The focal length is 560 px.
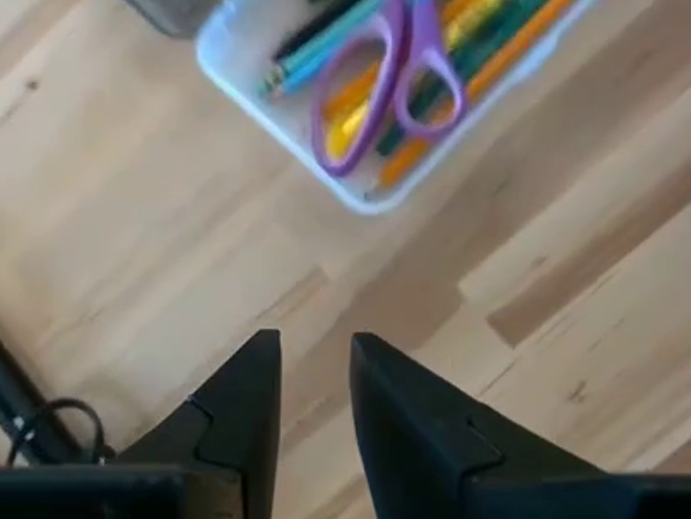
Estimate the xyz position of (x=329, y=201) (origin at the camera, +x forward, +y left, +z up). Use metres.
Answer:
(0.305, 0.010, 0.032)

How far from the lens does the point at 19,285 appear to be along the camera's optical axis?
0.309 metres

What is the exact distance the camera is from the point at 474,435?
6.9cm

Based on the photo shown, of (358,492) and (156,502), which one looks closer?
(156,502)

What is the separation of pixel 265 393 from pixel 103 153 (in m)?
0.276

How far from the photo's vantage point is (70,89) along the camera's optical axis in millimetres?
311

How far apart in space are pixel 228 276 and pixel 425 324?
0.362 ft

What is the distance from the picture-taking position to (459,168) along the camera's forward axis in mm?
304

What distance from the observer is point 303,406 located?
304 millimetres

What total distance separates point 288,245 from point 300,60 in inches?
3.96

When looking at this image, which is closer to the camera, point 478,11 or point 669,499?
point 669,499

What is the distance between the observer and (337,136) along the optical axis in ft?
0.967

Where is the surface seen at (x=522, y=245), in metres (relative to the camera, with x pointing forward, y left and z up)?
(0.303, -0.091, 0.007)

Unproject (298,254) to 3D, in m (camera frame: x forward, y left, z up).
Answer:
(0.306, 0.027, 0.003)

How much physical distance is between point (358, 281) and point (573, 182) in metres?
0.122

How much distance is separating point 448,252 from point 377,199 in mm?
47

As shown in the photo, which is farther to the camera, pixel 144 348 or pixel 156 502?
pixel 144 348

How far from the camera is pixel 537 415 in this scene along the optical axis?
11.82 inches

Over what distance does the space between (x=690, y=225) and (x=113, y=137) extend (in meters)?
0.311

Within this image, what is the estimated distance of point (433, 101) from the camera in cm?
29.8

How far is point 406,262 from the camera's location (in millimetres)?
304
